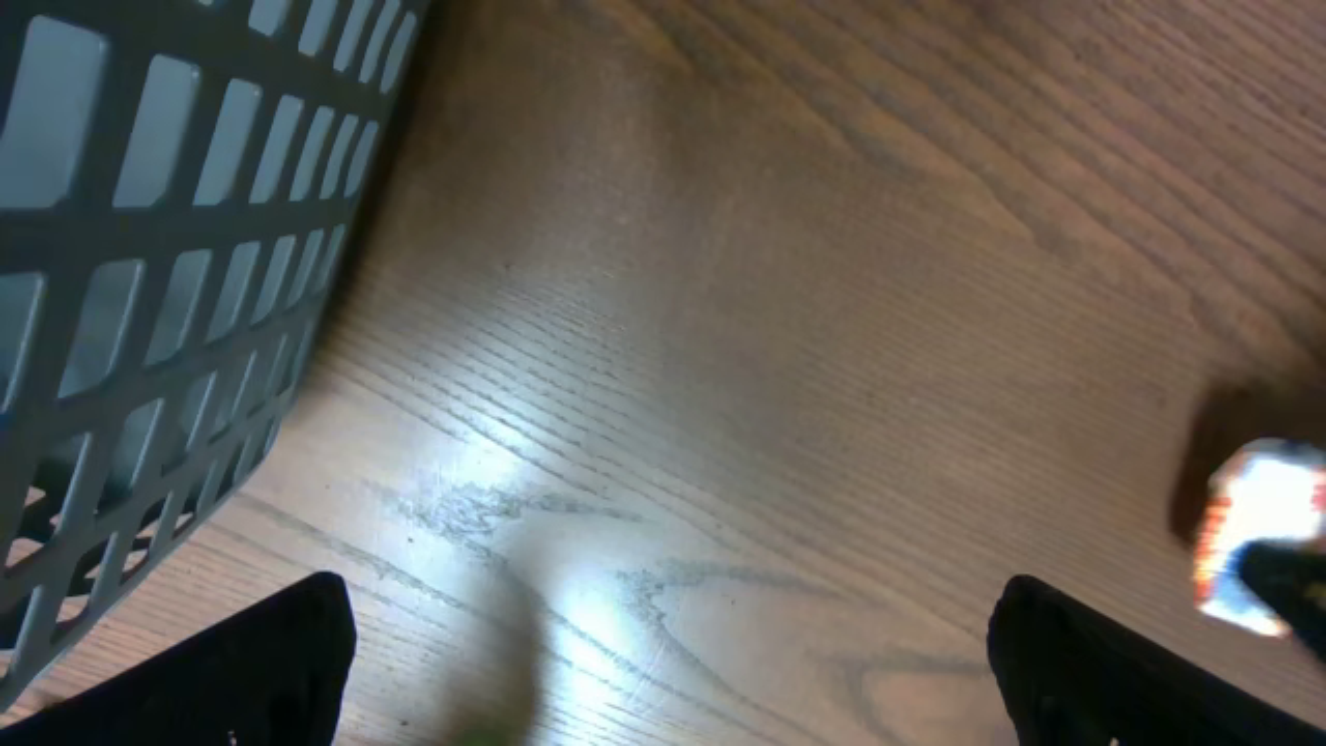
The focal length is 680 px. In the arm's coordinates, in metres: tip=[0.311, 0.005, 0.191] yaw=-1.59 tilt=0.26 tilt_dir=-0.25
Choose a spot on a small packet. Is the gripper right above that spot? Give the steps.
Small packet: pixel (1269, 485)
Going straight down, the gripper lands at: (636, 358)
Offset right in the picture ~ 0.269 m
Offset up in the picture ~ -0.047 m
Picture right, in the arm's axes = (cos(yaw), sin(yaw)) = (cos(-1.59), sin(-1.59)) = (-0.019, -1.000)
Picture up, in the arm's axes = (-sin(yaw), cos(yaw)) = (1.000, -0.019)
Move = offset right * picture right + offset up * picture up = 0.269 * (-0.019, -1.000) + (-0.047) * (1.000, -0.019) = (-0.052, -0.268) m
Target = tip + move = (0.311, 0.005) + (-0.052, -0.268) = (0.259, -0.263) m
Distance to move = sqrt((-0.052)**2 + (-0.268)**2) = 0.273 m
Lined up (within 0.02 m)? 0.273 >= 0.02, so no
